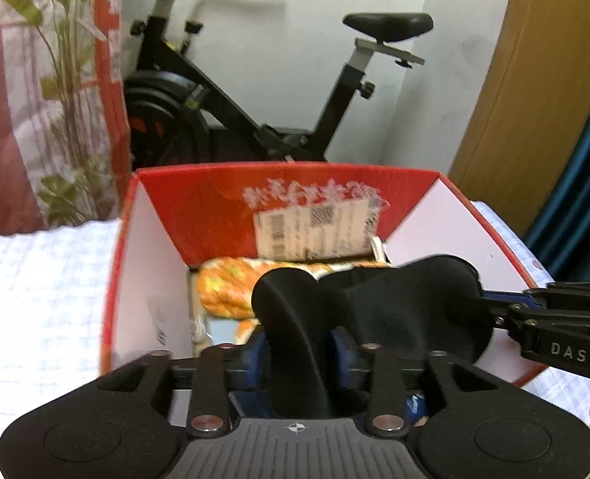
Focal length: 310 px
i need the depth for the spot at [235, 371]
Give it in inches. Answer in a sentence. It's roughly 3.4 inches from the lens.
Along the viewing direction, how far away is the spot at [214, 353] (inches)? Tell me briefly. Estimated at 3.6 inches.
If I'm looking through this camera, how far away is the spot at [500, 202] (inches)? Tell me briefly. Roughly 24.9 inches from the viewpoint.
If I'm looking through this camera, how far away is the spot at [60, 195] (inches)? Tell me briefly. Depth: 20.3 inches.
